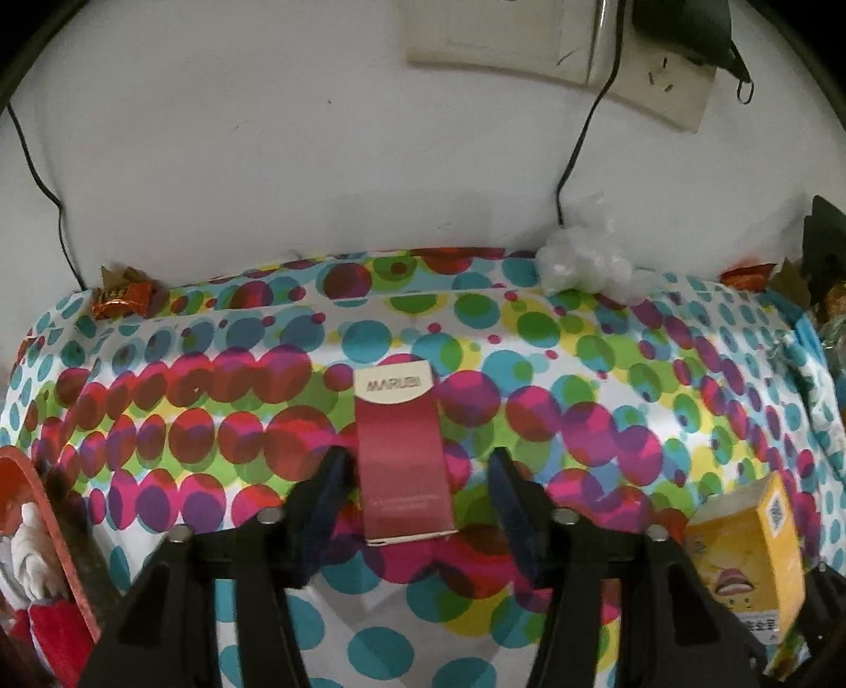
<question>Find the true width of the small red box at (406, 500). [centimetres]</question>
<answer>2.7</answer>
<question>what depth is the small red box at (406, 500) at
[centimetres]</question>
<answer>9.1</answer>
